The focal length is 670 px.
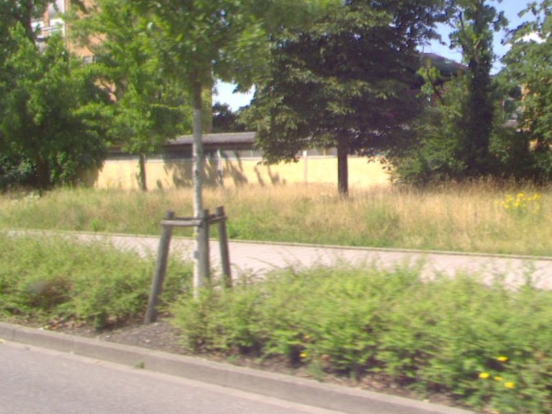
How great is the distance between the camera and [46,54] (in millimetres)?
26464

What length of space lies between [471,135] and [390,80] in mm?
5451

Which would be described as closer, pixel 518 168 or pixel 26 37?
pixel 518 168

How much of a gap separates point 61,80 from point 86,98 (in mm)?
1147

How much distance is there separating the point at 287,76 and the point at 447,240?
8440 mm

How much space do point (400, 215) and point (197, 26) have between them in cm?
896

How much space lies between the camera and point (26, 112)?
3068cm

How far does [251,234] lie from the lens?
47.7 ft

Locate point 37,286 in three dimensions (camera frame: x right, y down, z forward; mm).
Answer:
(-2456, 801, 7525)

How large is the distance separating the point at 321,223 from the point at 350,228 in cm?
80

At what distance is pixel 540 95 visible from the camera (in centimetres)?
2232

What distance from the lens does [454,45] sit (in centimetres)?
2262

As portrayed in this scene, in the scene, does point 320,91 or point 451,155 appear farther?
point 451,155

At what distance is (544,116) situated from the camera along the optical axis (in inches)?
839

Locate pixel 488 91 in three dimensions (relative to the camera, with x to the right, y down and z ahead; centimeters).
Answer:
(740, -385, 2243)

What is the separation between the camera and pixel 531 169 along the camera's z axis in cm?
2242

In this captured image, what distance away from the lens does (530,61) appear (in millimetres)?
20891

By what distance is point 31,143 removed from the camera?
93.3 ft

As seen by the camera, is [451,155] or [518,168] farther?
[451,155]

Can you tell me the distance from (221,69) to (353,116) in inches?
473

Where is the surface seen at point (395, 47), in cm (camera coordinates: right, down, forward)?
(356, -457, 1949)

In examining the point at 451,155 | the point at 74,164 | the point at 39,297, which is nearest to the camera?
the point at 39,297

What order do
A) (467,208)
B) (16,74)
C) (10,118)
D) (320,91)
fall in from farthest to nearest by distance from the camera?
(16,74) → (10,118) → (320,91) → (467,208)
